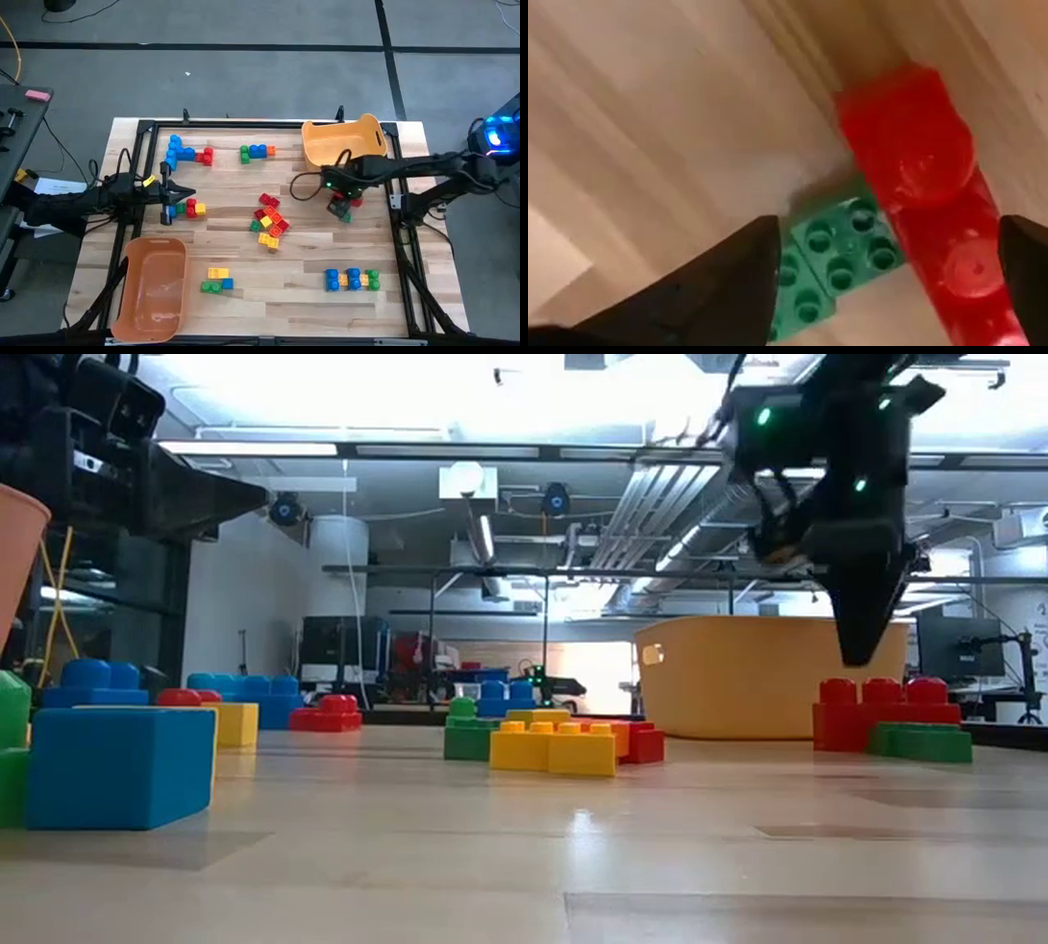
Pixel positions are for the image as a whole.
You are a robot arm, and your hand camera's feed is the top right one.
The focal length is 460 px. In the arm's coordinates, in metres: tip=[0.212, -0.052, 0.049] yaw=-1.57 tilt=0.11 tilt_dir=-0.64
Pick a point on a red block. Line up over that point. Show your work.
Red block: pixel (936, 218)
Where the gripper would land: (884, 200)
Gap right in the picture ~ 0.014 m
Gap up in the picture ~ -0.005 m
Picture right, in the arm's axes = (cos(yaw), sin(yaw)) = (cos(-1.57), sin(-1.57)) = (0.001, -1.000)
Picture up, in the arm's axes = (-sin(yaw), cos(yaw)) = (1.000, 0.001)
Move = gap right * picture right + gap up * picture up = 0.014 * (0.001, -1.000) + (-0.005) * (1.000, 0.001) = (-0.005, -0.014) m
Goal = tip + move = (0.212, -0.052) + (-0.005, -0.014) = (0.207, -0.066) m
Length of the move = sqrt((-0.005)**2 + (-0.014)**2) = 0.015 m
Already lined up (within 0.02 m)? 0.015 < 0.02, so yes
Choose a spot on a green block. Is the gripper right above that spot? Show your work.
Green block: pixel (836, 259)
Where the gripper would land: (884, 200)
Gap right in the picture ~ -0.013 m
Gap up in the picture ~ -0.030 m
Picture right, in the arm's axes = (cos(yaw), sin(yaw)) = (cos(-1.57), sin(-1.57)) = (0.001, -1.000)
Picture up, in the arm's axes = (-sin(yaw), cos(yaw)) = (1.000, 0.001)
Move = gap right * picture right + gap up * picture up = -0.013 * (0.001, -1.000) + (-0.030) * (1.000, 0.001) = (-0.030, 0.013) m
Goal = tip + move = (0.212, -0.052) + (-0.030, 0.013) = (0.182, -0.039) m
Length of the move = sqrt((-0.030)**2 + 0.013**2) = 0.033 m
Lined up (within 0.02 m)? 0.033 >= 0.02, so no
